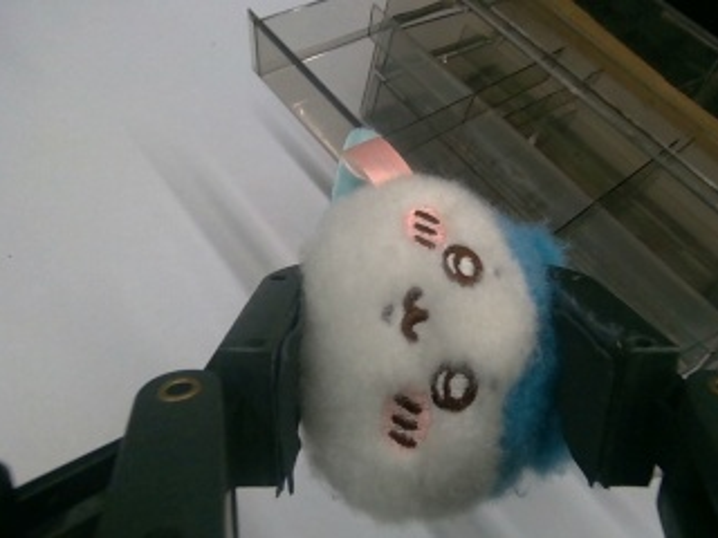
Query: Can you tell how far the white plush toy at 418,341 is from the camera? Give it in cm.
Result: about 6.6 centimetres
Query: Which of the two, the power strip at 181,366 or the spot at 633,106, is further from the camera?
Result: not found
